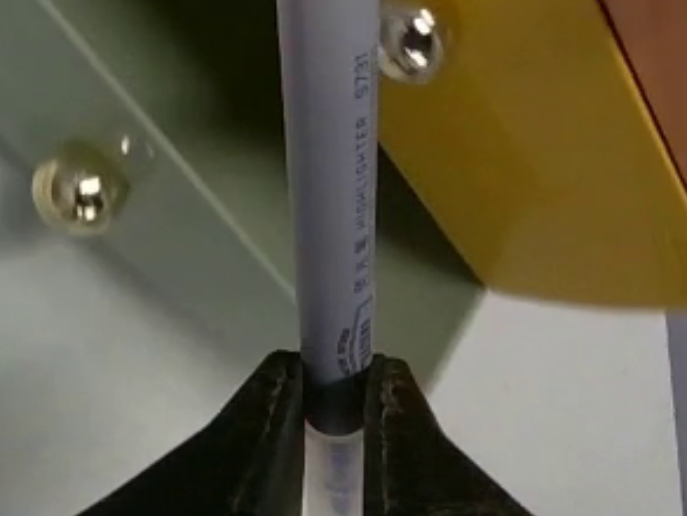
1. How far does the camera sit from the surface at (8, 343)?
28.2 centimeters
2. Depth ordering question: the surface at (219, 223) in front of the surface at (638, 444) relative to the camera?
yes
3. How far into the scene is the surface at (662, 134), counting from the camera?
20.5 centimeters
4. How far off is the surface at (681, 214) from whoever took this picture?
21.9 centimeters
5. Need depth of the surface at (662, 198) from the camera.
21.7 centimeters
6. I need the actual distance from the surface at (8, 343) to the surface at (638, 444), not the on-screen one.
39.5 centimeters
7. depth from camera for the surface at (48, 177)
22.8 centimeters
